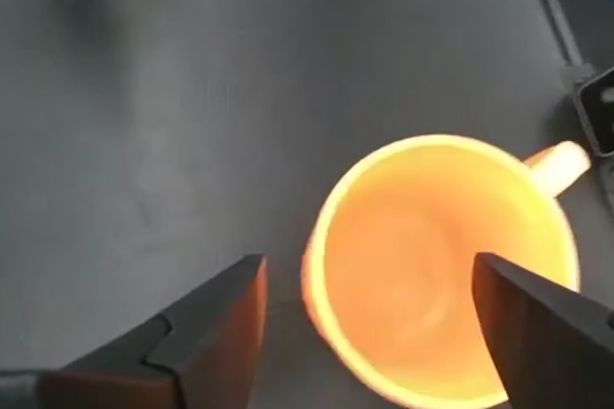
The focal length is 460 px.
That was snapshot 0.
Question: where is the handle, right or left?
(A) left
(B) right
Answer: (B) right

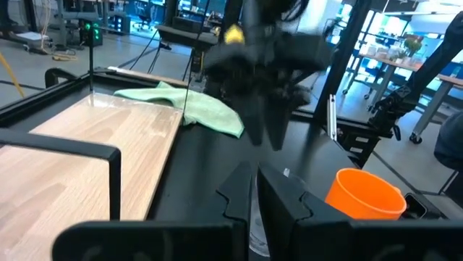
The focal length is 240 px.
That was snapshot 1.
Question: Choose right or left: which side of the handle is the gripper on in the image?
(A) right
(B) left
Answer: (A) right

